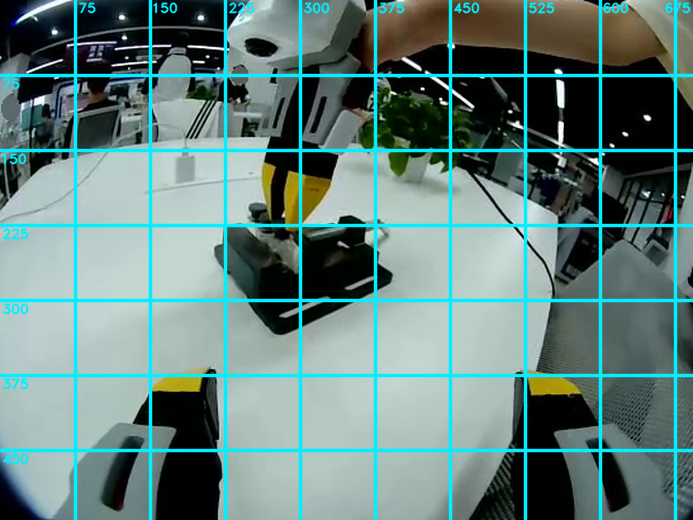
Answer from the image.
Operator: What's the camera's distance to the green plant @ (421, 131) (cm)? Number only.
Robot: 69.0
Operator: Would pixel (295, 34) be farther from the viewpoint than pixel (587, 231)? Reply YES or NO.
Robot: NO
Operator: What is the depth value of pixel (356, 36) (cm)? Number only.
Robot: 12.6
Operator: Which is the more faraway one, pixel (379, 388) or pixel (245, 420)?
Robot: pixel (379, 388)
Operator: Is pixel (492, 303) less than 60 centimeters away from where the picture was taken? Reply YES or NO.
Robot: YES
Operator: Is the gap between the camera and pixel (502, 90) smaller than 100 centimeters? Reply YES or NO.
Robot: NO
